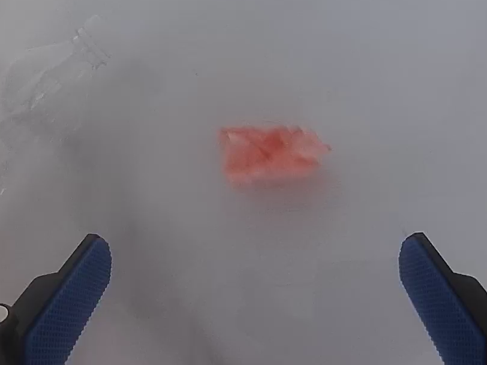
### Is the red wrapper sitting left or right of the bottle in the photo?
Right.

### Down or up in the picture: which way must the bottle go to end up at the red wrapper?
Down.

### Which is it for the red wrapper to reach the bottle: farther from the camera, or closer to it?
Farther.

